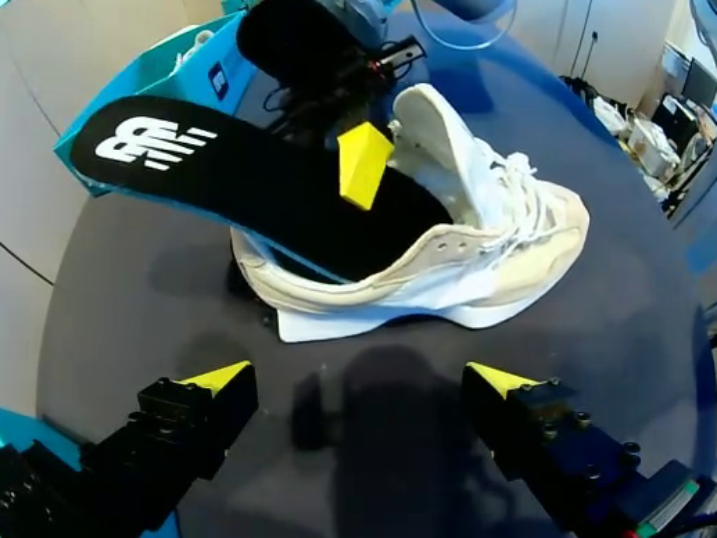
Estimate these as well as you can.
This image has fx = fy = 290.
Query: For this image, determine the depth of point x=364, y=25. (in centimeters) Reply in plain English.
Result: From the viewpoint of this photo, point x=364, y=25 is 17cm away.
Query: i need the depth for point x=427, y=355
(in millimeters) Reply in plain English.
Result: In this image, the depth of point x=427, y=355 is roughly 215mm.
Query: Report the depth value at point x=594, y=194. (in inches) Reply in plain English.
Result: Point x=594, y=194 has a depth from the camera of 11in.
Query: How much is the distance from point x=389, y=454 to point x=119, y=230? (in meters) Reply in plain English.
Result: A string stretched from point x=389, y=454 to point x=119, y=230 would measure 0.43m.
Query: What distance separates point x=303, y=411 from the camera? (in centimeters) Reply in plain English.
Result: The range from the camera to point x=303, y=411 is 20cm.
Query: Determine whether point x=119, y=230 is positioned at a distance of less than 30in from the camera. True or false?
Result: true
